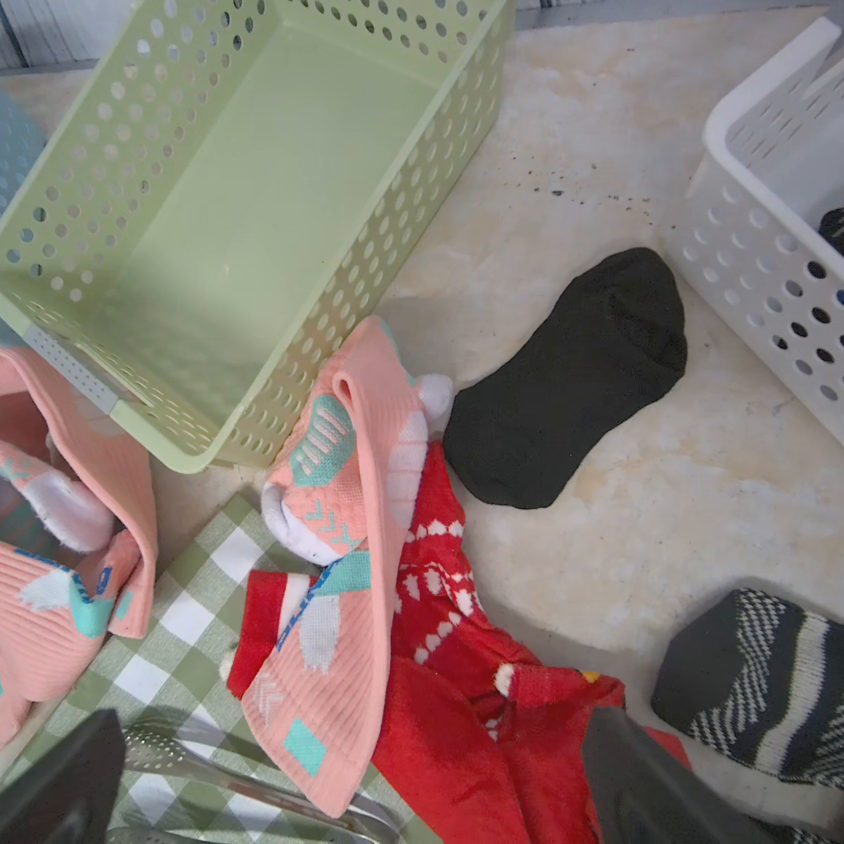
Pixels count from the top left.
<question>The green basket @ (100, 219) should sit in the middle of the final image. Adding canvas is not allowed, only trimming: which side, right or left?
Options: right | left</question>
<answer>right</answer>
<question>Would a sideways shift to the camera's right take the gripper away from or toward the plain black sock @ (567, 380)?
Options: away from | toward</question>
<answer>toward</answer>
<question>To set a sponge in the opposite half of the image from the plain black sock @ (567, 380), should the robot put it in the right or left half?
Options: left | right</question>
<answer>left</answer>
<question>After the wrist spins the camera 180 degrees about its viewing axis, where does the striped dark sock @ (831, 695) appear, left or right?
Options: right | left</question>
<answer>left</answer>
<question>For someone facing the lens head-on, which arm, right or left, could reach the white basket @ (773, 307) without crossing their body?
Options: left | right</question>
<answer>left</answer>
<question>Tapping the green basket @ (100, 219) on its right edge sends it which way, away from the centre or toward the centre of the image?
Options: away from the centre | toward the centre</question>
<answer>away from the centre</answer>
